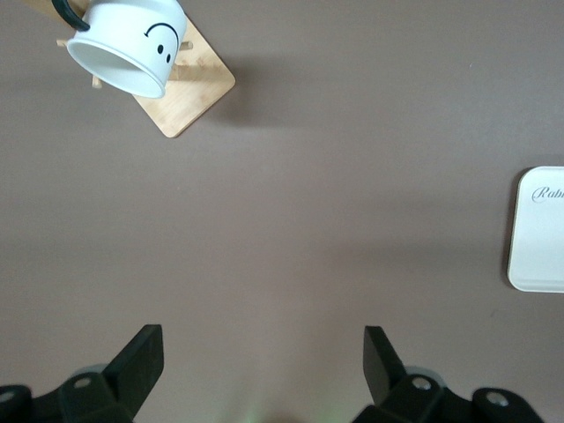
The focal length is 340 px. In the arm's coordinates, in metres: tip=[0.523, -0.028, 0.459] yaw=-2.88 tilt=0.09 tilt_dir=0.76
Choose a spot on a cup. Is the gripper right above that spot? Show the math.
Cup: pixel (126, 41)
Spot straight below the gripper: (299, 215)
Error right in the image ≈ -0.146 m
Error up in the image ≈ 0.205 m
Image right, in the arm's axes = (cos(yaw), sin(yaw)) = (cos(-2.88), sin(-2.88)) = (-0.966, -0.259)
Image up, in the arm's axes = (-sin(yaw), cos(yaw)) = (0.259, -0.966)
Move = error right × image right + error up × image up = -0.146 × (-0.966, -0.259) + 0.205 × (0.259, -0.966) = (0.194, -0.160) m
Goal = tip + move = (0.523, -0.028) + (0.194, -0.160) = (0.717, -0.188) m
Distance to move = √(0.194² + (-0.160)²) = 0.251 m
Lined up (within 0.02 m)? 0.251 ≥ 0.02, so no
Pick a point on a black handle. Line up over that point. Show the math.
Black handle: pixel (65, 15)
Spot straight below the gripper: (299, 215)
Error right in the image ≈ -0.191 m
Error up in the image ≈ 0.224 m
Image right, in the arm's axes = (cos(yaw), sin(yaw)) = (cos(-2.88), sin(-2.88)) = (-0.966, -0.259)
Image up, in the arm's axes = (-sin(yaw), cos(yaw)) = (0.259, -0.966)
Move = error right × image right + error up × image up = -0.191 × (-0.966, -0.259) + 0.224 × (0.259, -0.966) = (0.243, -0.167) m
Goal = tip + move = (0.523, -0.028) + (0.243, -0.167) = (0.766, -0.195) m
Distance to move = √(0.243² + (-0.167)²) = 0.295 m
Lined up already (within 0.02 m)? 0.295 ≥ 0.02, so no
